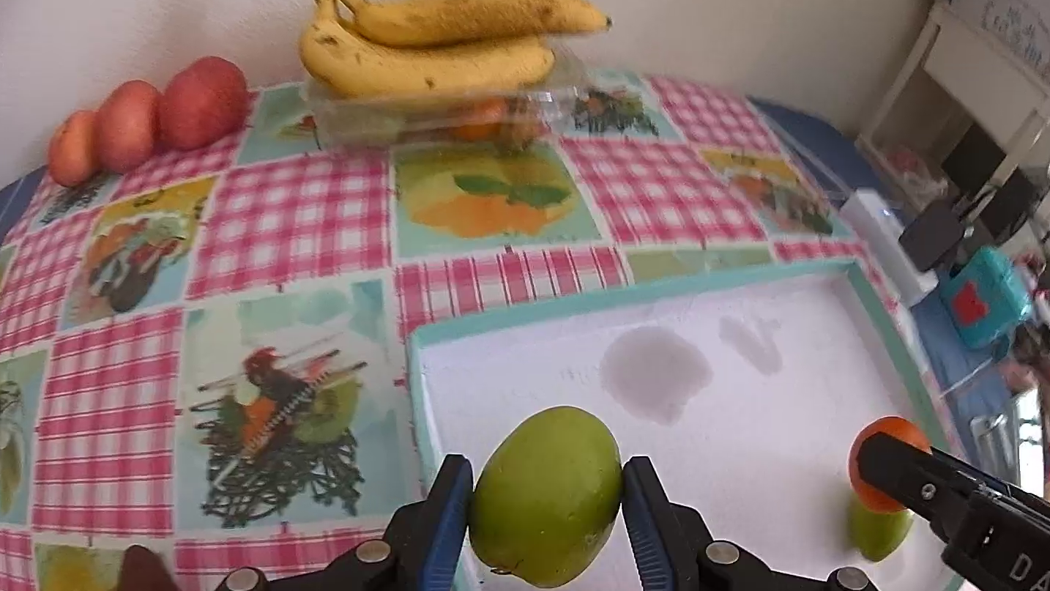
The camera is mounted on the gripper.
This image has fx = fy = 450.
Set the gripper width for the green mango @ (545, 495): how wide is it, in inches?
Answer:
~1.4 inches.
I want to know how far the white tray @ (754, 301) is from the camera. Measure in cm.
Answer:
~25.3 centimetres.
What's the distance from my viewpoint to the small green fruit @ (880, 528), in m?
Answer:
~0.166 metres.
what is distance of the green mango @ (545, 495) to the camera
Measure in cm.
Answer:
~9.9 centimetres.
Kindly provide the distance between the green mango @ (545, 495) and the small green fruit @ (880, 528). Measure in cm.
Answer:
~19.3 centimetres.
